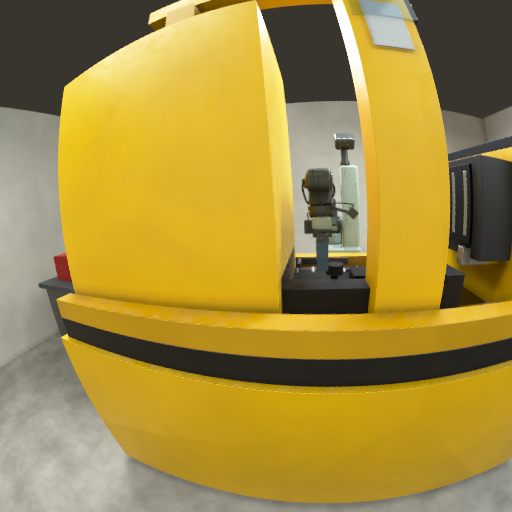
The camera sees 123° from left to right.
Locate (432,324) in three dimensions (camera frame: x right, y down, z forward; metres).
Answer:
(0.353, 0.137, 0.373)

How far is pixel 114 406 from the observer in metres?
0.660

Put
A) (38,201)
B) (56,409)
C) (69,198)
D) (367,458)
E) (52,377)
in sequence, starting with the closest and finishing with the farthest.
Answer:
(367,458), (69,198), (56,409), (52,377), (38,201)

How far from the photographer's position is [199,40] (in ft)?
1.343

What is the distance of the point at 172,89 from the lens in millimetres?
456

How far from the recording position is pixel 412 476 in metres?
0.454

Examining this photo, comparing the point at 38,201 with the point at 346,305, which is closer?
the point at 346,305

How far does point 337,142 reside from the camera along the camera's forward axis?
1.224 metres

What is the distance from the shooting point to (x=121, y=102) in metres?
0.491

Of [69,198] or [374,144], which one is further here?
[69,198]

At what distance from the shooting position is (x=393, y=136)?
0.373m

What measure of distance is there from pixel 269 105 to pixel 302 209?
279.3 cm

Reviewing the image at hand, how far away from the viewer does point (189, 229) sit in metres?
0.526

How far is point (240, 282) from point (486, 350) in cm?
63.1

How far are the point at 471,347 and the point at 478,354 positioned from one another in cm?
4.4

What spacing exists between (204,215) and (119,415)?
835 mm

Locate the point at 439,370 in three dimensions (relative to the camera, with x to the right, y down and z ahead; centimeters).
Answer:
(41.5, 25.9, 38.3)

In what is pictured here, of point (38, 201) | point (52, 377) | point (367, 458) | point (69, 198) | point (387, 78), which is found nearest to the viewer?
point (387, 78)

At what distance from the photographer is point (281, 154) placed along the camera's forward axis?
627mm

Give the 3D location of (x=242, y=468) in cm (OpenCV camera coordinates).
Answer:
(-4.6, 72.0, 58.2)

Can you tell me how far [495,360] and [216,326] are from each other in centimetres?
70.9

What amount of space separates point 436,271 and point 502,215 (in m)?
0.307

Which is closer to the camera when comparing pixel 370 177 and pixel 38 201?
pixel 370 177
